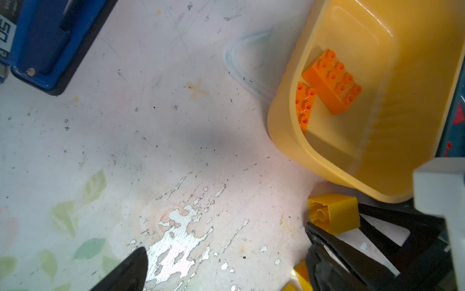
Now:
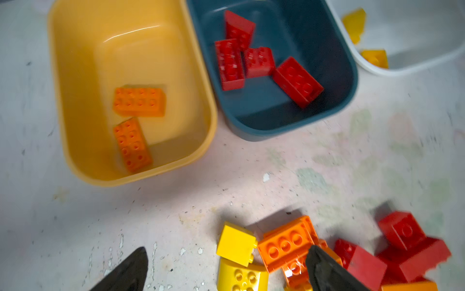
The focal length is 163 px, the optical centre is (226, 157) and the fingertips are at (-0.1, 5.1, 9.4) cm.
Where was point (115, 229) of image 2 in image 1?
[222, 174]
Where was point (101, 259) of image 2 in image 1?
[191, 190]
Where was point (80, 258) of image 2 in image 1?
[173, 170]
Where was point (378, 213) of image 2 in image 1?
out of view
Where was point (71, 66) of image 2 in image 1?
out of view
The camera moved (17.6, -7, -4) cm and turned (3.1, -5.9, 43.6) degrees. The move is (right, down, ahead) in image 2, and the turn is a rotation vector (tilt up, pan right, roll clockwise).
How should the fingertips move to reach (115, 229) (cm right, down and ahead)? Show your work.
Match in image 1: (222, 174)
Lens distortion: small
With the camera's turn undone = (222, 174) rotated by (-3.1, 5.9, -43.6) degrees = (254, 174)
Parallax in x = 254 − 115 = 139 px
Pixels from centre = 254 − 226 = 28 px
Depth = (focal length × move right − pixels from centre × move ahead) / parallax = (163 × 17.6 − 28 × (-4)) / 139 = (2868.8 − (-112)) / 139 = 2980.8 / 139 = 21.4 cm
Right of the camera ≈ -14.6 cm
Down from the camera ≈ 8.7 cm
Offset = (right, down, depth) − fingertips = (-14.6, 8.7, 21.4) − (-0.1, 5.1, 9.4) = (-14.5, 3.6, 12.0) cm
Is that point where the fingertips would close? no
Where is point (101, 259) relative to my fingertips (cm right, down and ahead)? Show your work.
Match in image 1: (191, 190)
Lens distortion: small
With the camera's turn undone = (191, 190) rotated by (-3.1, 5.9, -43.6) degrees = (242, 207)
Parallax in x = 242 − 101 = 141 px
Pixels from centre = 242 − 226 = 16 px
Depth = (focal length × move right − pixels from centre × move ahead) / parallax = (163 × 17.6 − 16 × (-4)) / 141 = (2868.8 − (-64)) / 141 = 2932.8 / 141 = 20.8 cm
Right of the camera ≈ -16.0 cm
Down from the camera ≈ 12.1 cm
Offset = (right, down, depth) − fingertips = (-16.0, 12.1, 20.8) − (-0.1, 5.1, 9.4) = (-15.9, 7.0, 11.4) cm
Is that point where the fingertips would close? no
